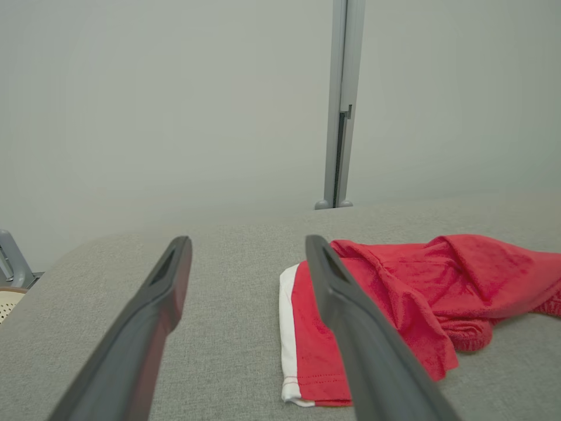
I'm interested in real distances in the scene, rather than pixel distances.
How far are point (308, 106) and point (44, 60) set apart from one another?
63.3 centimetres

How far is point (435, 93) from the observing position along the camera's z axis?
2.500 ft

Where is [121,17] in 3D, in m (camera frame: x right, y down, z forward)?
(-0.347, -0.425, 0.603)

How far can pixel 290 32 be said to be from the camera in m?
0.669

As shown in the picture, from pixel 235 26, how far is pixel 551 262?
69.1cm

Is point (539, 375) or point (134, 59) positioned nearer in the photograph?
point (539, 375)

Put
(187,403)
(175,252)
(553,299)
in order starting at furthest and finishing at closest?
(553,299) > (187,403) > (175,252)

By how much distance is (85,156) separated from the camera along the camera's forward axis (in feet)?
2.351

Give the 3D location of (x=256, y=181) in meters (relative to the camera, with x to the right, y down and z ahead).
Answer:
(-0.069, -0.081, 0.818)

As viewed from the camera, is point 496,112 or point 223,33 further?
point 496,112

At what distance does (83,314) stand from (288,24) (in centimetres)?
69.3

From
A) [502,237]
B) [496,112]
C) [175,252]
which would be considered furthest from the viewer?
[496,112]

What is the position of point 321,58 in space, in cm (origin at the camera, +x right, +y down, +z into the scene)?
(9.6, -36.1, 70.3)

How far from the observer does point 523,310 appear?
0.270m

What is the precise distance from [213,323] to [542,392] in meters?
0.289

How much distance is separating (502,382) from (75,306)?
44.6 cm

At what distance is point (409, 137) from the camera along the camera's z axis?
0.805m

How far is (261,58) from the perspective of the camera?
683 mm

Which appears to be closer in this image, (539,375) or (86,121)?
(539,375)

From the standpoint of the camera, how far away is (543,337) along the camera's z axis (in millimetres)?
269

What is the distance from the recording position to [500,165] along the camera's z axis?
2.887 ft

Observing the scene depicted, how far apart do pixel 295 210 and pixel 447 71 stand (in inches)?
20.43

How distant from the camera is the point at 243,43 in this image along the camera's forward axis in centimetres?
66.4
